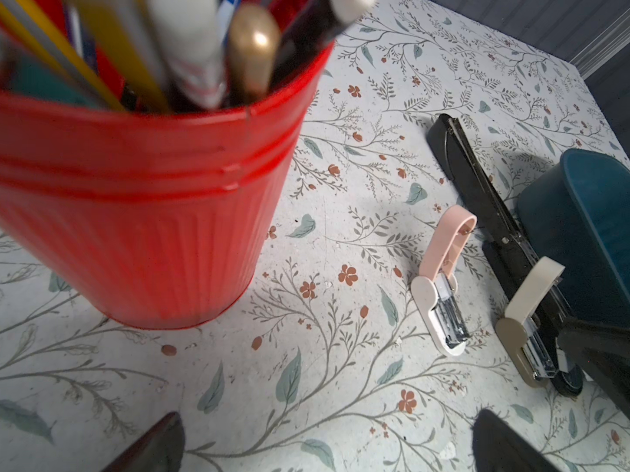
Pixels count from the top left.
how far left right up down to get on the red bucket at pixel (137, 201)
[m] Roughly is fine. 0.04 left / 0.07 up
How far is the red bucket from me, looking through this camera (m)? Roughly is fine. 0.06
